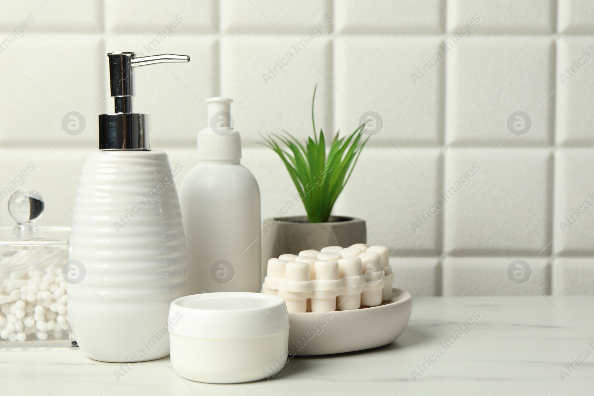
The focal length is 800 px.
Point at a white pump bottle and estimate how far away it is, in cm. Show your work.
Position in the image: (222, 209)
Endpoints: (216, 97), (225, 290)
Apparent size = sqrt((225 - 216)^2 + (290 - 97)^2) = 193 px
Actual size: about 12.9 cm
Depth = focal length * actual size / apparent size = 800 * 12.9 / 193 = 53.5 cm
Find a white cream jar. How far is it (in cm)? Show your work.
Position in the image: (228, 336)
Endpoints: (170, 338), (287, 335)
Apparent size = sqrt((287 - 170)^2 + (338 - 335)^2) = 117 px
Actual size: about 6.6 cm
Depth = focal length * actual size / apparent size = 800 * 6.6 / 117 = 45.1 cm
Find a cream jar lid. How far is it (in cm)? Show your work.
Position in the image: (228, 315)
Endpoints: (169, 316), (287, 314)
Apparent size = sqrt((287 - 169)^2 + (316 - 314)^2) = 118 px
Actual size: about 6.7 cm
Depth = focal length * actual size / apparent size = 800 * 6.7 / 118 = 45.4 cm
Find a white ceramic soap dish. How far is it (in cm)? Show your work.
Position in the image: (349, 327)
Endpoints: (289, 341), (410, 314)
Apparent size = sqrt((410 - 289)^2 + (341 - 314)^2) = 124 px
Actual size: about 7.7 cm
Depth = focal length * actual size / apparent size = 800 * 7.7 / 124 = 49.7 cm
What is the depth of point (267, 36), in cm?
71.8
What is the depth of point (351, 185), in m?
0.73
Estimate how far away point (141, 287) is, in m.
0.48
